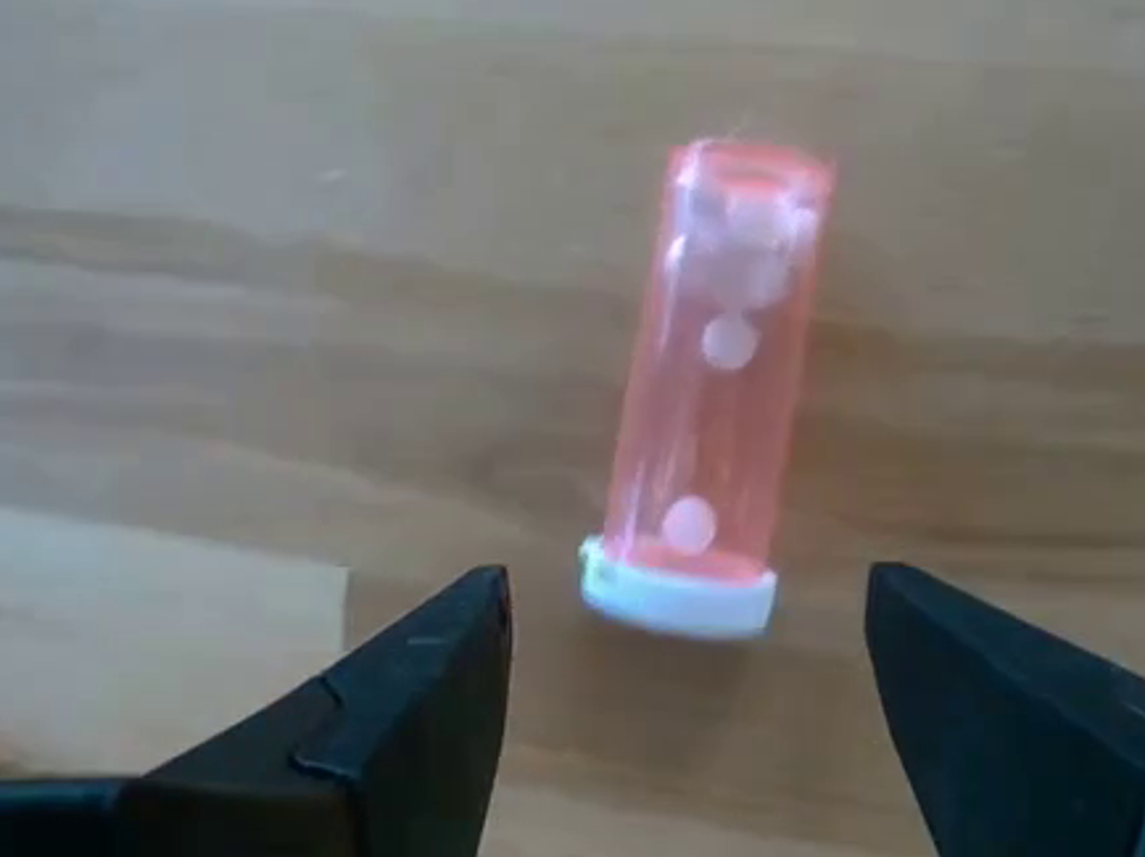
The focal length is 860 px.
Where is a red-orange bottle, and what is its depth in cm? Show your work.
Position in the image: (703, 386)
Edge pixels: (670, 632), (738, 144)
Span in pixels = sqrt((738 - 670)^2 + (632 - 144)^2) = 493 px
Physical span: about 7.1 cm
Distance = focal length * physical span / span in pixels = 860 * 7.1 / 493 = 12.4 cm
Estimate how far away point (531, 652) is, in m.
0.141
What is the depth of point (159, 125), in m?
0.139
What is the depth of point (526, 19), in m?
0.128
